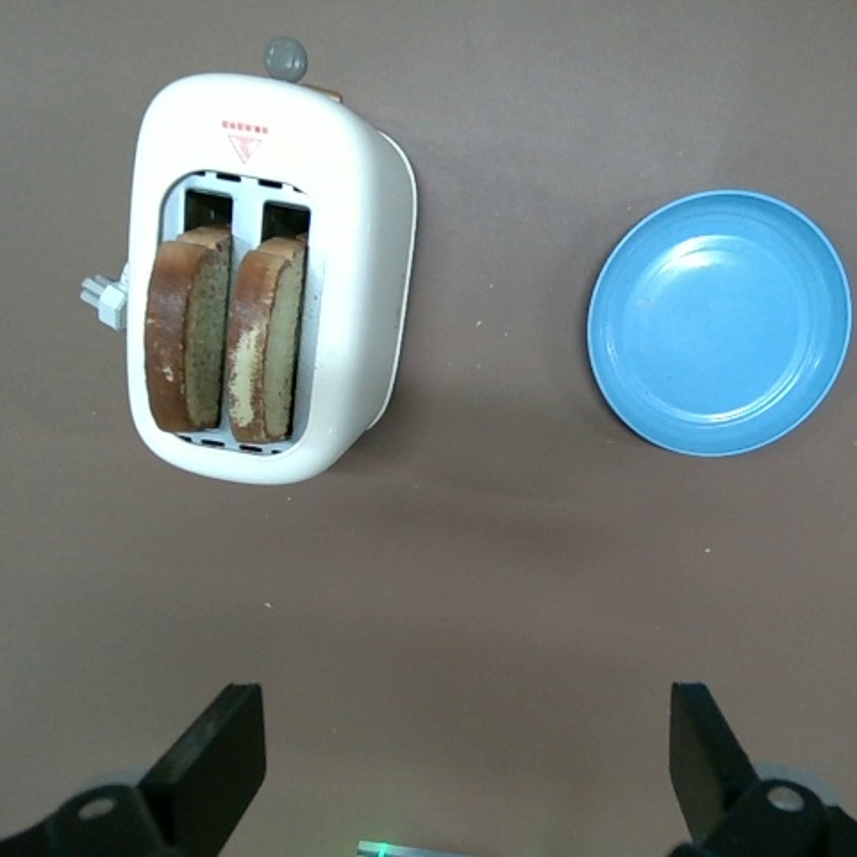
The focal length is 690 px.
Tell me the distance between the camera and the blue plate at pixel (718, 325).
Answer:
About 0.532 meters from the camera.
Tell me the distance between the camera and the crusty brown bread slice at pixel (188, 293).
Answer:
About 0.328 meters from the camera.
Self-check: in my camera frame, up or down to aim at the blue plate?
Answer:
Up, as the camera sees it.
To aim the TCP right at the crusty brown bread slice at pixel (188, 293), is that up or down in the image?
Answer:
Head up to aim at the crusty brown bread slice at pixel (188, 293).
